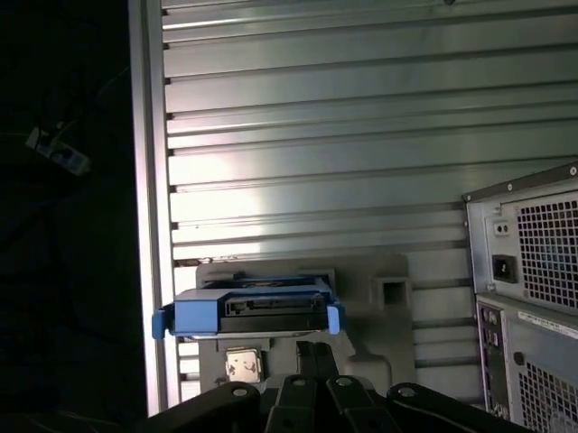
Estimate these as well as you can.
(1) Tell me if pixel (78, 346) is nearer to the camera than 0.54 m. Return JSON.
Solution: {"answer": false}
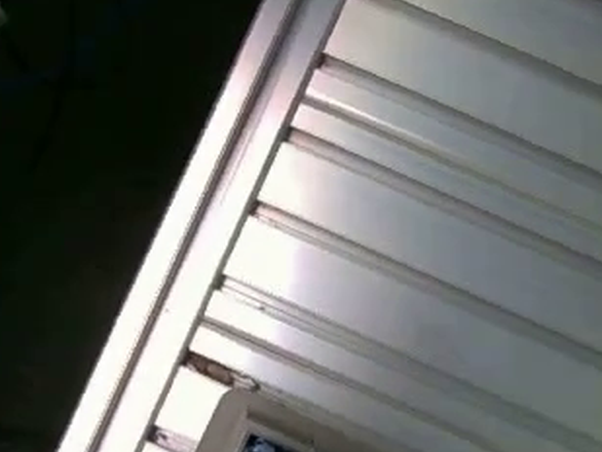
(2) Tell me if pixel (552, 47) is nearer to the camera than 0.95 m. Return JSON.
Solution: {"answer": true}
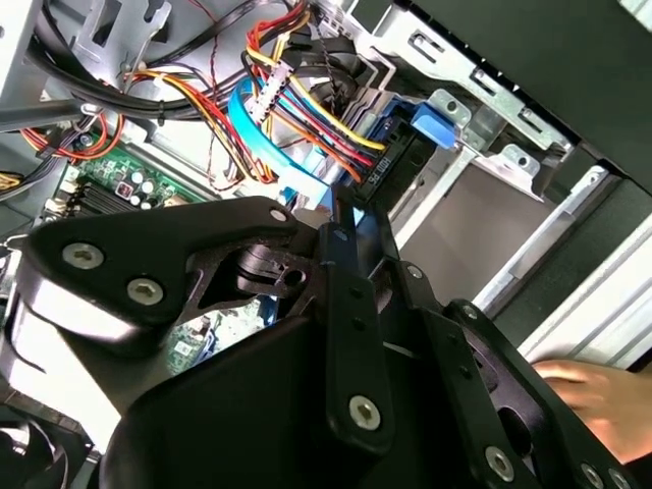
(3) Tell me if pixel (274, 465) is nearer to the camera than 0.11 m. Return JSON.
Solution: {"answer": true}
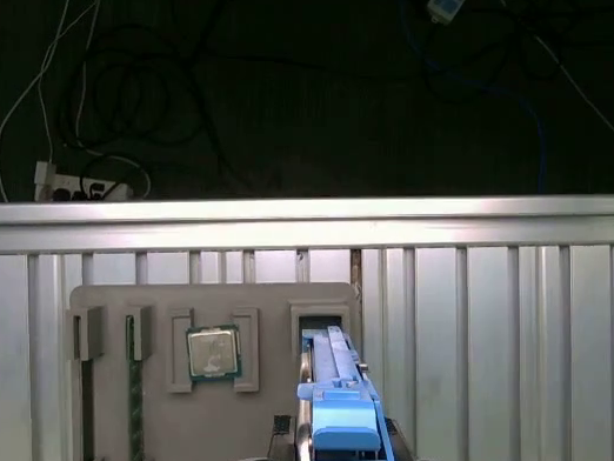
(4) Tell me if pixel (429, 73) is nearer to the camera than 0.6 m. Return JSON.
Solution: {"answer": false}
